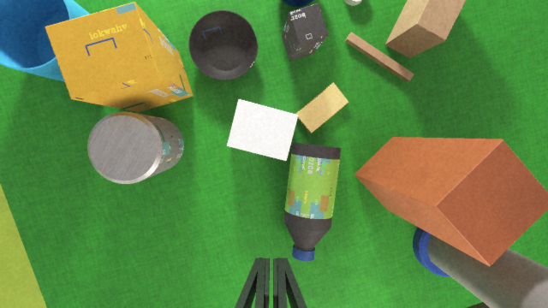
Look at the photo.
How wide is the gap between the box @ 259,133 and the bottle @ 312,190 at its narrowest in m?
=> 0.006 m.
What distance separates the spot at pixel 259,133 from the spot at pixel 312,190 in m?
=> 0.096 m.
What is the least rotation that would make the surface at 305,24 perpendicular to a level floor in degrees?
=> 90°.
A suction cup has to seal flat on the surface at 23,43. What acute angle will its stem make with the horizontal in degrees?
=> 2°.
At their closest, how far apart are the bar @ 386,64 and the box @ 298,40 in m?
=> 0.048 m.
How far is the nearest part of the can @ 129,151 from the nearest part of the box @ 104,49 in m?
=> 0.011 m.
